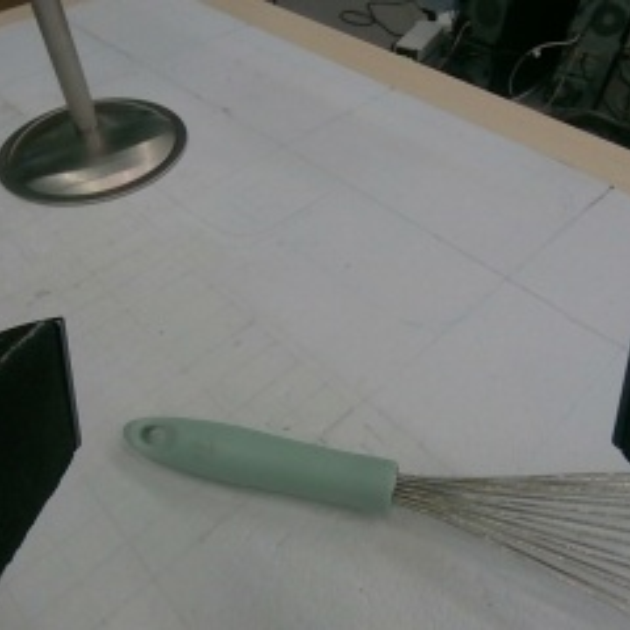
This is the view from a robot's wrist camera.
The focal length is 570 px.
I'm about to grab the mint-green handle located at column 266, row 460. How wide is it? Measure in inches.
Close to 1.0 in.
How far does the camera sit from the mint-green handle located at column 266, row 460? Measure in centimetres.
Approximately 24.4 cm.
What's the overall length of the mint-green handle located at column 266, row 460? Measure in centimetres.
It's 12.2 cm long.
